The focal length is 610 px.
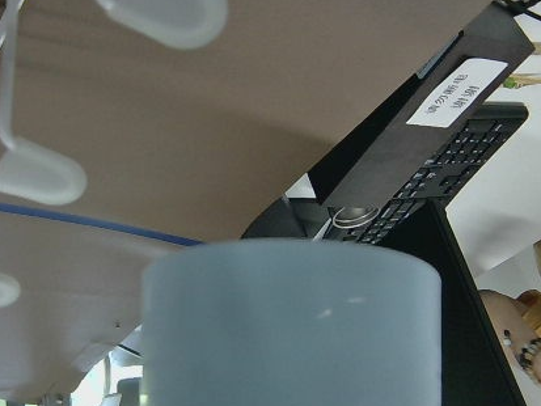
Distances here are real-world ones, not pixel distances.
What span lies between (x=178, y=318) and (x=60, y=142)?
277 millimetres

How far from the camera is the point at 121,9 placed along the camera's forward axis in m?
0.13

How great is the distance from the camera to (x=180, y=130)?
409 mm

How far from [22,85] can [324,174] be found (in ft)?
1.10

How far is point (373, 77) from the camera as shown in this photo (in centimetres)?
42.0

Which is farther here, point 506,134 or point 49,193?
point 506,134

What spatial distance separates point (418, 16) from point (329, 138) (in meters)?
0.12

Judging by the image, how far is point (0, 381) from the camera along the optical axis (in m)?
0.69

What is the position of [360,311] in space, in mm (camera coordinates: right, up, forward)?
(19, -23, 131)

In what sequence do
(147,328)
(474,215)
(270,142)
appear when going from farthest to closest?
(474,215)
(270,142)
(147,328)

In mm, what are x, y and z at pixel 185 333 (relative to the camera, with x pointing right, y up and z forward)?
(-20, -31, 141)

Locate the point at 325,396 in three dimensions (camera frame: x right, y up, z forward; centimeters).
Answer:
(1.1, -3.9, 12.4)

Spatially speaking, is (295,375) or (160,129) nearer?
(295,375)

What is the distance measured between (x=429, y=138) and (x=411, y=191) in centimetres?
18.3

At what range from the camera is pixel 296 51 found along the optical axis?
14.89 inches

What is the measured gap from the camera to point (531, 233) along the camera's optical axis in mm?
1021

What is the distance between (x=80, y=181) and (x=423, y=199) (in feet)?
2.15

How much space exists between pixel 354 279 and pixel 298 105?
0.994 feet

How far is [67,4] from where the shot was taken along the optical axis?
304mm

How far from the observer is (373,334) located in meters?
0.13

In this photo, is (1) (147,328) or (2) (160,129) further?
(2) (160,129)

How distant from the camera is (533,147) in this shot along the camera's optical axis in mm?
781

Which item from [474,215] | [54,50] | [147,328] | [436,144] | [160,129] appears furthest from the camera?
[474,215]
